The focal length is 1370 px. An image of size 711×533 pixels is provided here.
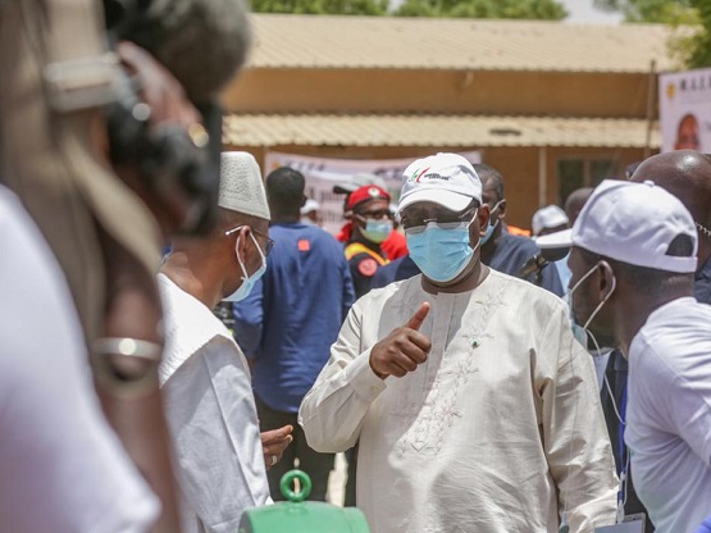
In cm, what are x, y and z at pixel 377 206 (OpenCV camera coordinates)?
(14, -39, 898)

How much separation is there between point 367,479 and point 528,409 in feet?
1.74

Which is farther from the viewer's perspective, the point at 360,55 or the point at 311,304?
the point at 360,55

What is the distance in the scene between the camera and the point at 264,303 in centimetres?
755

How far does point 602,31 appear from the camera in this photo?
1083 inches

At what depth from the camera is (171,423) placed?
2.96 metres

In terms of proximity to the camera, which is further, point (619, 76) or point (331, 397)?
point (619, 76)

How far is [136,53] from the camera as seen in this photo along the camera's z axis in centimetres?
132

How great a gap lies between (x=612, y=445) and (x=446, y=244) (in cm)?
105

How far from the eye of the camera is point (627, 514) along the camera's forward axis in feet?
12.9

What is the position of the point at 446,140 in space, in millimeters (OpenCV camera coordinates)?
(1426, -1979, 21484)

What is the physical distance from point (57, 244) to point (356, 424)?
2893 millimetres

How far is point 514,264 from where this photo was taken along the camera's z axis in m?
6.47

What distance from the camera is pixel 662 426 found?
2729mm

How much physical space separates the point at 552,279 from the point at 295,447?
1.88 m

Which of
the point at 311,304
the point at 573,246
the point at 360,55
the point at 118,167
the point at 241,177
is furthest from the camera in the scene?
the point at 360,55

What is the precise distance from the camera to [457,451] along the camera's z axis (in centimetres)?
386

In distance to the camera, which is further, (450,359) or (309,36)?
(309,36)

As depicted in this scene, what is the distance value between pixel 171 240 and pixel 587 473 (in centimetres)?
271

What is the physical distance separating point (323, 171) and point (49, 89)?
14.4 metres

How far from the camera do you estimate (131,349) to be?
1.24 m

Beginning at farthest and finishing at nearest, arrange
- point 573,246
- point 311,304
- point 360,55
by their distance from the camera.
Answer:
point 360,55
point 311,304
point 573,246

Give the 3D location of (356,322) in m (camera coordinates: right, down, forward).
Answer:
(0.00, 0.18, 4.34)
